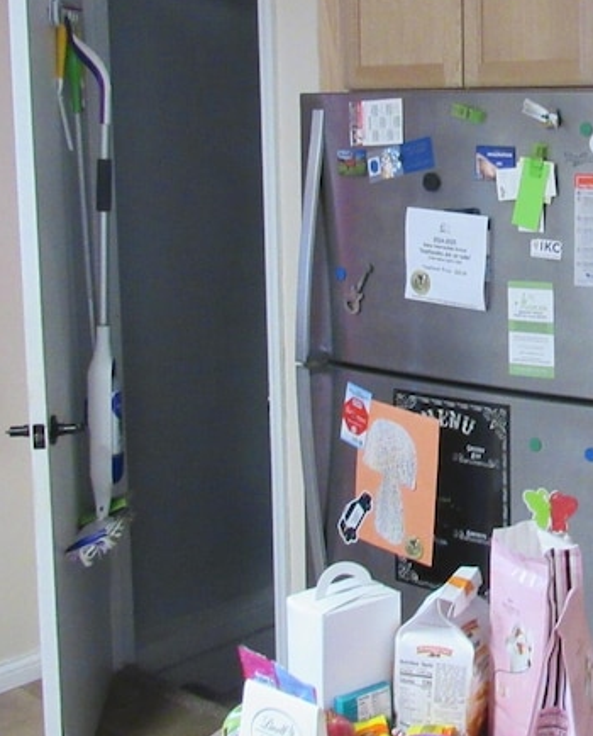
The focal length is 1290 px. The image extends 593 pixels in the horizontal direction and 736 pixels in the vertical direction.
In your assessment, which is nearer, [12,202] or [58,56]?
[58,56]

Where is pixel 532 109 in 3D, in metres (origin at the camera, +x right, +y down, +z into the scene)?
(0.44, -0.48, 2.37)

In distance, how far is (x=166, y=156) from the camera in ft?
12.6

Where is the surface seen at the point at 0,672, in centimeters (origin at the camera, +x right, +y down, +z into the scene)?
(-84, 86, 373)

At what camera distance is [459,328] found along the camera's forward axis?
2552mm

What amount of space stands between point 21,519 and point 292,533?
0.94 meters

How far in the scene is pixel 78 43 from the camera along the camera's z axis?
10.2 feet

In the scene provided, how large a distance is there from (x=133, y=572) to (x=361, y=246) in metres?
1.61

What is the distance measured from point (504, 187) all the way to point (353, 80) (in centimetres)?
54

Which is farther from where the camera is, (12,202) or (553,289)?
(12,202)

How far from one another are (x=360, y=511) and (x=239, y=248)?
154cm

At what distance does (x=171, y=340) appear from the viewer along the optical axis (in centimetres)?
392

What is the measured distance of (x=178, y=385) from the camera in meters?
3.97

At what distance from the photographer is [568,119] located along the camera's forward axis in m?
2.35

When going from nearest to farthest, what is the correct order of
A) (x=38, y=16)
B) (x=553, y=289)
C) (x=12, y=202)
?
1. (x=553, y=289)
2. (x=38, y=16)
3. (x=12, y=202)

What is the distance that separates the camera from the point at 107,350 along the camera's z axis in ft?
10.6

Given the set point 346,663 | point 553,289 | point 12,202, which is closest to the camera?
point 346,663

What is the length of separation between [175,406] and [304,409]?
4.01 feet

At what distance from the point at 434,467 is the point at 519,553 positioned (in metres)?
1.22

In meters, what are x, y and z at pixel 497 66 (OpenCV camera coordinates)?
(0.41, -0.61, 2.58)

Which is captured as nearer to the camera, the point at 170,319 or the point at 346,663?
the point at 346,663

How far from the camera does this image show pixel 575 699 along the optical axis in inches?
54.4

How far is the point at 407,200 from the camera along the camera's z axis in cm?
259
